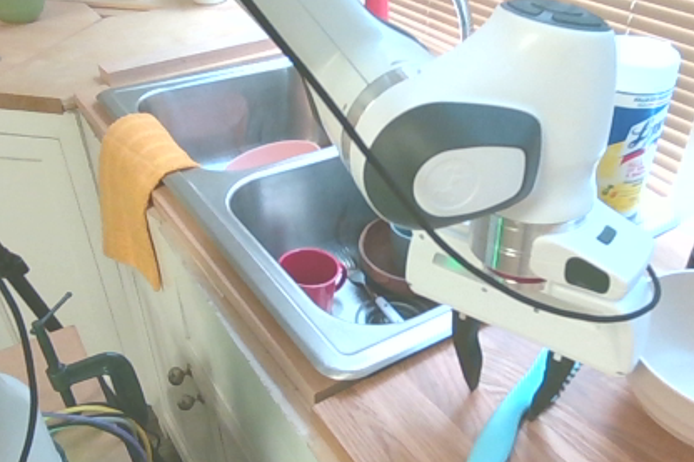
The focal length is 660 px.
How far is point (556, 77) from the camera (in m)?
0.381
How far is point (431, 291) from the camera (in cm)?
56.4
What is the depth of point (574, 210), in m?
0.438
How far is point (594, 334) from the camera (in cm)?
47.8
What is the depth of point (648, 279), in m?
0.469
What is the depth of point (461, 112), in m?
0.371
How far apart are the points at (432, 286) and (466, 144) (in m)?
0.212
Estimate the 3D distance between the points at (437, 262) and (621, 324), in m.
0.154
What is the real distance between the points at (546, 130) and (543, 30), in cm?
5.8
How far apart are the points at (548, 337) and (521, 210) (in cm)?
12.2
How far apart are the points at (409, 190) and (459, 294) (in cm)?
18.5
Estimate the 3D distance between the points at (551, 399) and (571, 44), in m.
0.297
